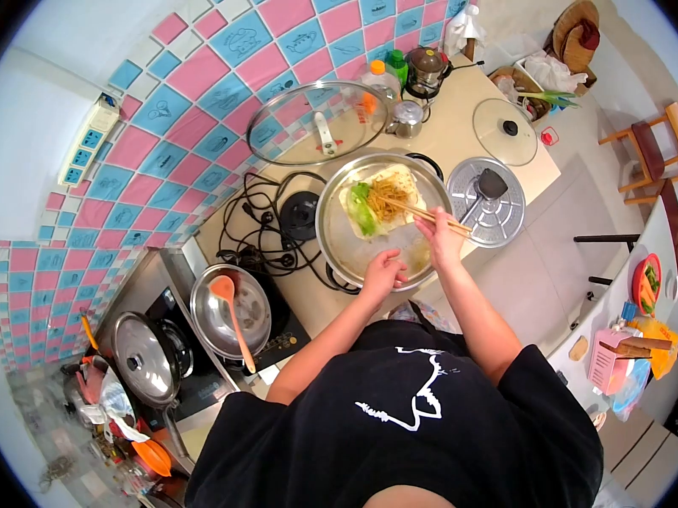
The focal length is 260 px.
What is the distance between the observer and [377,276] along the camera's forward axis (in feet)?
1.543

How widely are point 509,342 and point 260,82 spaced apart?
2.253 feet

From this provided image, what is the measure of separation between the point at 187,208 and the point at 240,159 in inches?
8.91

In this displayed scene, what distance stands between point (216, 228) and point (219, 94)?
1.725ft

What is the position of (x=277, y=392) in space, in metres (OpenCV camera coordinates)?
(-0.099, 0.218, 0.361)

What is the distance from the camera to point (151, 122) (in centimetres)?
35.1

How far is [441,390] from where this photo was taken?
23.5cm

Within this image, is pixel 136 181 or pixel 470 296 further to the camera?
pixel 136 181

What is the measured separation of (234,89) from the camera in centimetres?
42.8

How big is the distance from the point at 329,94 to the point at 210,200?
1.600ft

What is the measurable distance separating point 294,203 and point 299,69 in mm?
412

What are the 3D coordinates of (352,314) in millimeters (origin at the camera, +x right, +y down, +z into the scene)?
(22, 104, 444)

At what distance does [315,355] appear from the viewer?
410 millimetres

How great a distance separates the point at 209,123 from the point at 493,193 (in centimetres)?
79.6

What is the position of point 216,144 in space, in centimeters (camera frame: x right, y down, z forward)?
(-30.3, -27.0, 54.8)

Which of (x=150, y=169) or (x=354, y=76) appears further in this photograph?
(x=354, y=76)

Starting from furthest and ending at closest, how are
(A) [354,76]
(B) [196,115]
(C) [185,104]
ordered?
(A) [354,76] > (B) [196,115] > (C) [185,104]

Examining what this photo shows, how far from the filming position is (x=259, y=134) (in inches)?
24.14

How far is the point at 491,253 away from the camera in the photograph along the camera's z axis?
1.317 metres

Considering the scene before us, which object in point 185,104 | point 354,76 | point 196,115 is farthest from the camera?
point 354,76

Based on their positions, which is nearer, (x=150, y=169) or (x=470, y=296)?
(x=470, y=296)

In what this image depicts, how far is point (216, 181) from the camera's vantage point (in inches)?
27.11

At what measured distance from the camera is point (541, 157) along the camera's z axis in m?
0.690
